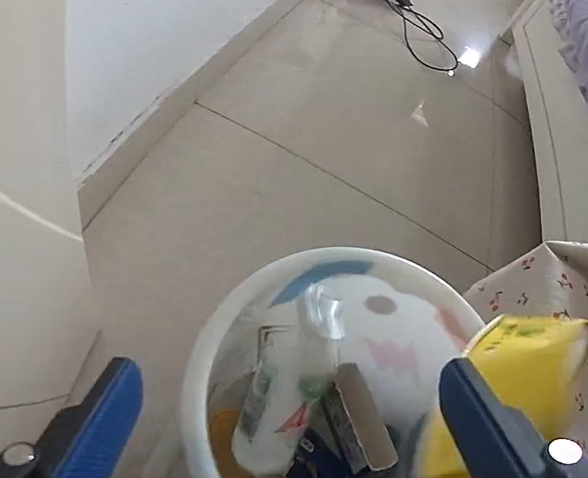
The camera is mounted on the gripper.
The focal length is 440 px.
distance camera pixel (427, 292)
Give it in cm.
25.9 cm from the camera.
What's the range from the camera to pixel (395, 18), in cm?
It's roughly 116.5 cm from the lens.
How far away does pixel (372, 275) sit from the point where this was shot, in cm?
About 26.1 cm.
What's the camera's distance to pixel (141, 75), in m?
0.478 m, roughly.
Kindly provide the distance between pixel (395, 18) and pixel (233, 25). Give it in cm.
69.9 cm
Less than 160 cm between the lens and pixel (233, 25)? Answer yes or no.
Yes
